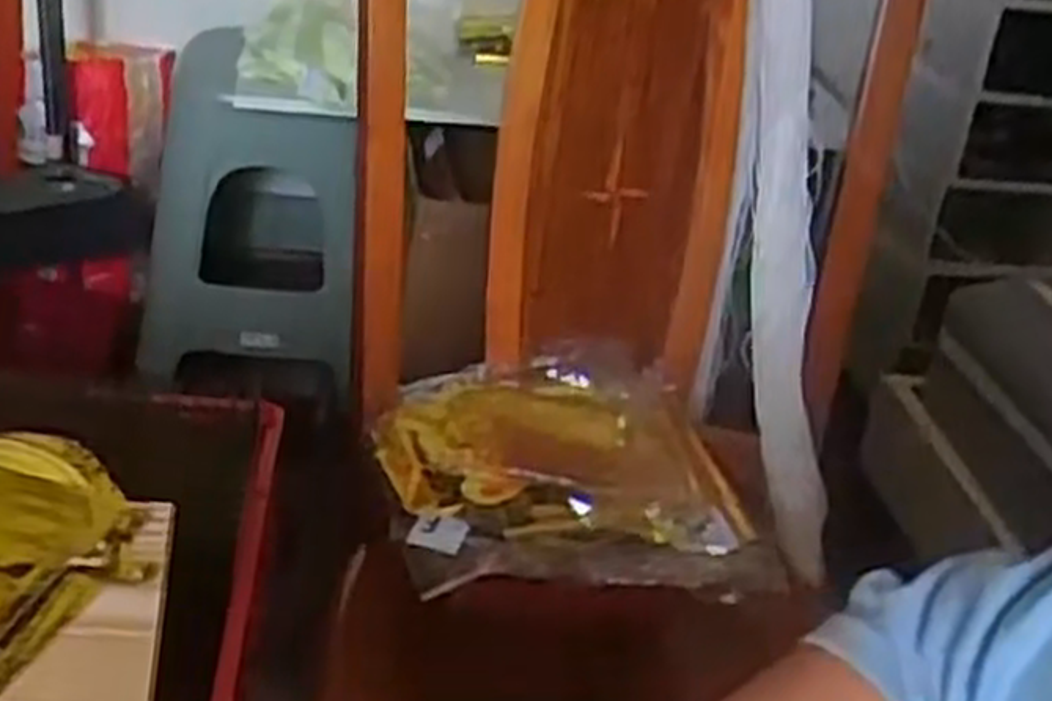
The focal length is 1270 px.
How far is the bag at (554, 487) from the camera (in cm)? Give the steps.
Opposite edges: (392, 535), (756, 526)
Actual size ≈ 27.5 cm
Apparent size = √((756 − 392)² + (535 − 526)²) = 364 px
Distance = focal length × actual size / apparent size = 1270 × 27.5 / 364 = 95.9 cm
